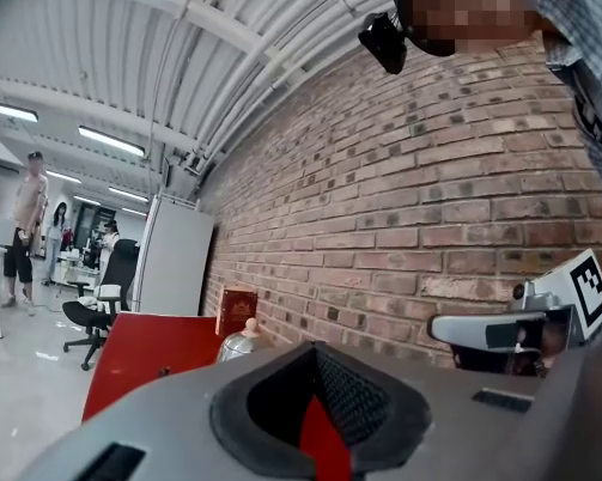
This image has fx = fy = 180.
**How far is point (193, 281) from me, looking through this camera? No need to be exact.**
140 cm

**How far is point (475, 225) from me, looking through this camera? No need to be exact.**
31 cm

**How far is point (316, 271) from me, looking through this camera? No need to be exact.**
62 cm

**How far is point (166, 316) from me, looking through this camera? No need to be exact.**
81 cm

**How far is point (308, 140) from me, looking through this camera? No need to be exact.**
89 cm

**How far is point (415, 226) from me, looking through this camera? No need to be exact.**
41 cm

